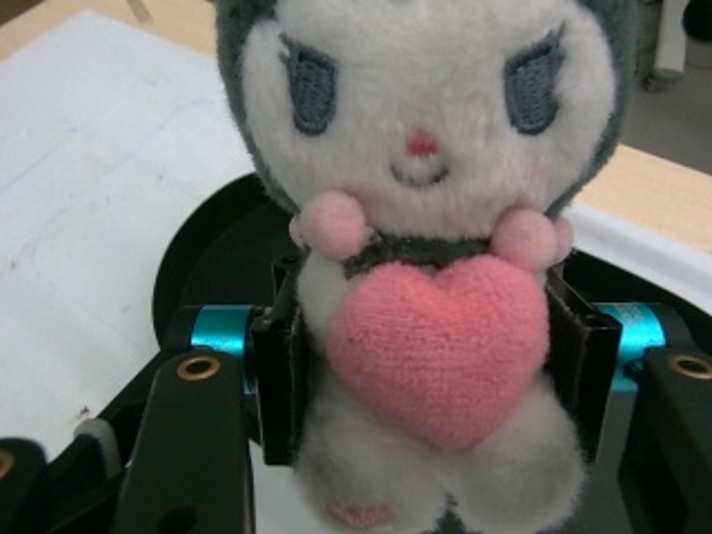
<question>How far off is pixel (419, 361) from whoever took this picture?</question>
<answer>Roughly 6.7 cm.</answer>
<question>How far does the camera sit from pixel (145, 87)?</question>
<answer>Somewhere near 37.0 cm.</answer>
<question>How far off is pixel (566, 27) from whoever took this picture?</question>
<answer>Somewhere near 6.0 cm.</answer>
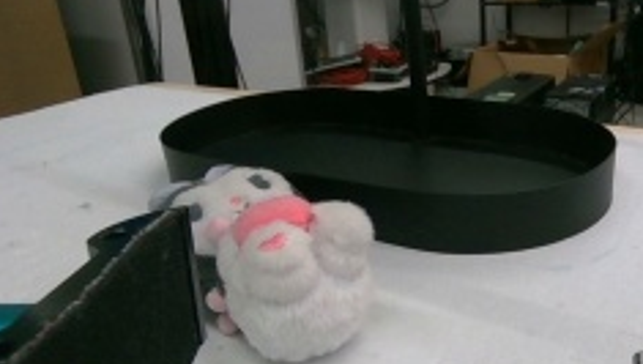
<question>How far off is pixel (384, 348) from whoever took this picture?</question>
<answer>Roughly 21.1 cm.</answer>
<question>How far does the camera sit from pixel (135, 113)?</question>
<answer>Somewhere near 60.3 cm.</answer>
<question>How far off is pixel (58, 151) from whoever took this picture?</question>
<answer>Somewhere near 50.6 cm.</answer>
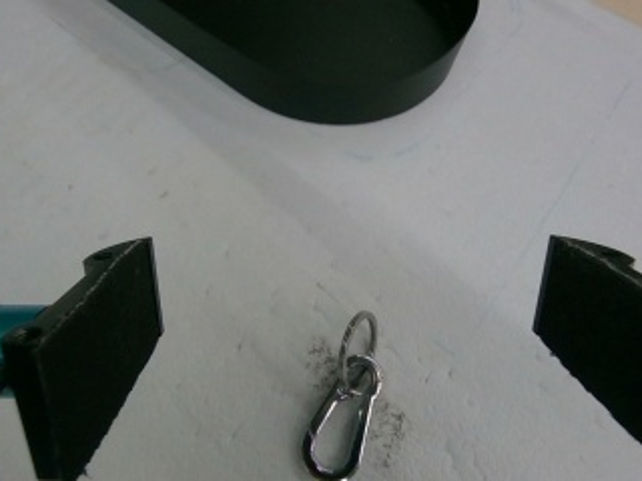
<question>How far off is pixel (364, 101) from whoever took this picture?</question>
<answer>Roughly 21.3 cm.</answer>
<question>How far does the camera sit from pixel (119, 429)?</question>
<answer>Somewhere near 16.0 cm.</answer>
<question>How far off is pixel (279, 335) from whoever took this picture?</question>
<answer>Somewhere near 18.1 cm.</answer>
